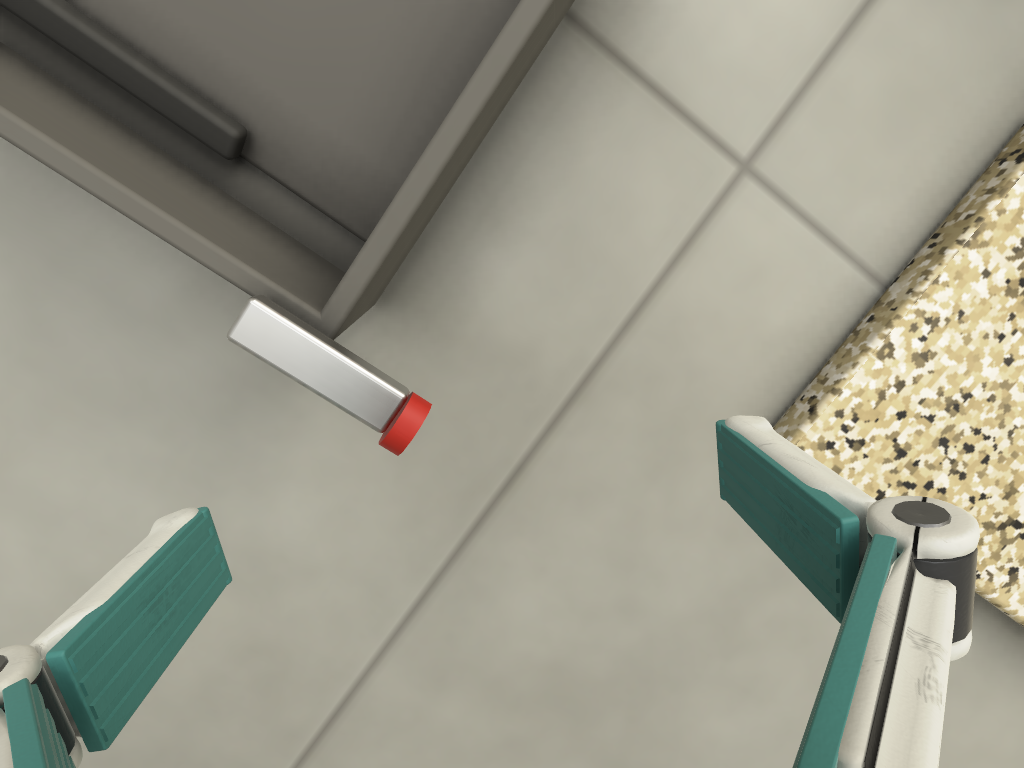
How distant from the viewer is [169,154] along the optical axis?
255mm

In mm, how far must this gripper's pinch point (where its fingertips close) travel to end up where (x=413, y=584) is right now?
182

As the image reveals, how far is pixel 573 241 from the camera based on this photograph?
0.286 m

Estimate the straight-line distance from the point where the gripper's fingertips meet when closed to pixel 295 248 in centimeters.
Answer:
14.7

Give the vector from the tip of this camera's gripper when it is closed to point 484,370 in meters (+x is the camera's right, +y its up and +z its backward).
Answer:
(-0.002, 0.040, -0.130)

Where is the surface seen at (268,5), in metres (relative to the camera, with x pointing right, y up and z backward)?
(-0.090, 0.139, -0.215)

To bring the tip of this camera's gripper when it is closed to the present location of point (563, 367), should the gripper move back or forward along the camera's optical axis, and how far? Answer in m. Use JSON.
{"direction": "forward", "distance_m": 0.133}

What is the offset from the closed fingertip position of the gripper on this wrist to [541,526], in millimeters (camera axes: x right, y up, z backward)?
(28, -46, -156)

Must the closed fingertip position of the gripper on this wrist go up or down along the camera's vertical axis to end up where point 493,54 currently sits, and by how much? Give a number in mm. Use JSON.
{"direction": "up", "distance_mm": 131}

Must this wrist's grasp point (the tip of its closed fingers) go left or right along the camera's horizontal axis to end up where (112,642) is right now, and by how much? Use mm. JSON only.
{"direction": "left", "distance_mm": 71}

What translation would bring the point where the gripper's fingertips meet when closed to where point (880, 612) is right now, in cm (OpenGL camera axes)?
(6.7, 0.0, 8.2)

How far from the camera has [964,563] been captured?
0.100m

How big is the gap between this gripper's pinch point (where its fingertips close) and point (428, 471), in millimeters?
146

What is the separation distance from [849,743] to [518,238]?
0.246 metres

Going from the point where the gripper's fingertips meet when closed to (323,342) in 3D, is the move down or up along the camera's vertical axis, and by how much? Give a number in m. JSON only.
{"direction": "up", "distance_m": 0.046}

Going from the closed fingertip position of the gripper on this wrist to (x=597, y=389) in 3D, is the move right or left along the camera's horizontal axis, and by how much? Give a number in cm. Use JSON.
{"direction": "right", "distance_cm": 5.7}

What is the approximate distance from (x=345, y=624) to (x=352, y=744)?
0.084m

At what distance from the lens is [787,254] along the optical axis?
0.297 m

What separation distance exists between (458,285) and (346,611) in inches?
7.59

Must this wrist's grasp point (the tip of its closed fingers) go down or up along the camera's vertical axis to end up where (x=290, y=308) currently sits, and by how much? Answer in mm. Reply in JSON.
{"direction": "up", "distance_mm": 57}
